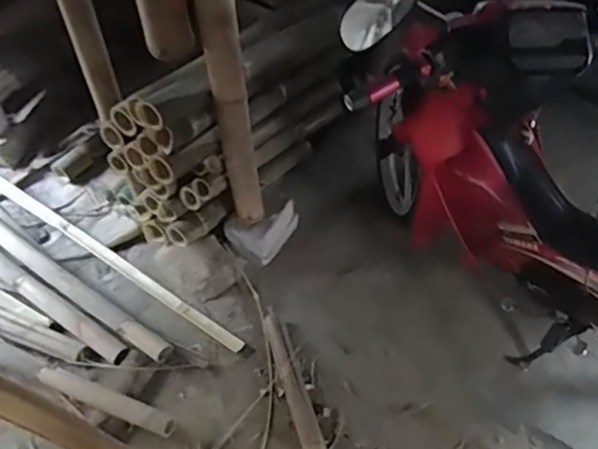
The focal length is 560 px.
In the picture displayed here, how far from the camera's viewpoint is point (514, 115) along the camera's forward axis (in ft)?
3.73

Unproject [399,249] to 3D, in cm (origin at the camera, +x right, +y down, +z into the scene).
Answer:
(30.7, 7.6, 167.6)

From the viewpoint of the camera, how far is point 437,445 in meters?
1.44

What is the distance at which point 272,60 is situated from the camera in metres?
1.68

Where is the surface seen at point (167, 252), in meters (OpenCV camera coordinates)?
(-0.395, 0.092, 1.795)

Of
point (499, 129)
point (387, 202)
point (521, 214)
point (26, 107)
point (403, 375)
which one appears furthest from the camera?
point (26, 107)

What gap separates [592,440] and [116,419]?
131.5cm

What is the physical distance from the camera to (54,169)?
83.45 inches

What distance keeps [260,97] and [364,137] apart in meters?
0.38

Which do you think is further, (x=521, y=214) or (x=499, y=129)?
(x=521, y=214)

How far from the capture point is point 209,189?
158.2 centimetres

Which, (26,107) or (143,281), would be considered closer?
(143,281)

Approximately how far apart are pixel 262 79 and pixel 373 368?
0.89 metres

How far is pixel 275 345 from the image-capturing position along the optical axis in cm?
162.3

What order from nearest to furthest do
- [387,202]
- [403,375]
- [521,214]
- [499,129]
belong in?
[499,129] → [521,214] → [403,375] → [387,202]

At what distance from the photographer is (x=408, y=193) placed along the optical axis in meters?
1.77

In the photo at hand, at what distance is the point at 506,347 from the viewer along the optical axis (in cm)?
157.0

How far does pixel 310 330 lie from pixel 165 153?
0.64 m

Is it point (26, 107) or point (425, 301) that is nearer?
point (425, 301)

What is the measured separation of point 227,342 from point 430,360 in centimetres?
59.0

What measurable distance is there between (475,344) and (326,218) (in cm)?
60.6

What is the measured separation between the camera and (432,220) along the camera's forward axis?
1633 millimetres

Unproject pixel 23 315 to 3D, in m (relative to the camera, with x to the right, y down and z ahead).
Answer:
(-0.857, 0.296, 1.874)
